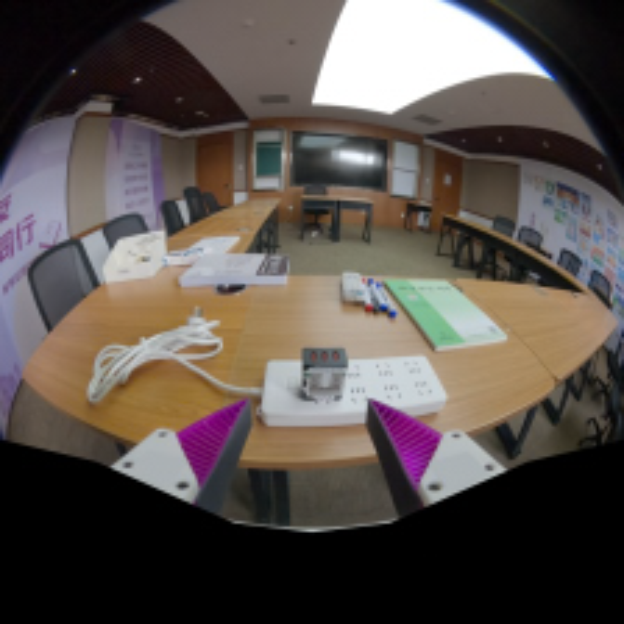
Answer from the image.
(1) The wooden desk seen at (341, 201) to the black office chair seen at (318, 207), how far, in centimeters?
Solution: 39.2
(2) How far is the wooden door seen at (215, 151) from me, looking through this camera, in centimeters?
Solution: 454.0
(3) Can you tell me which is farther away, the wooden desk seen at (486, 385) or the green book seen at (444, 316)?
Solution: green book
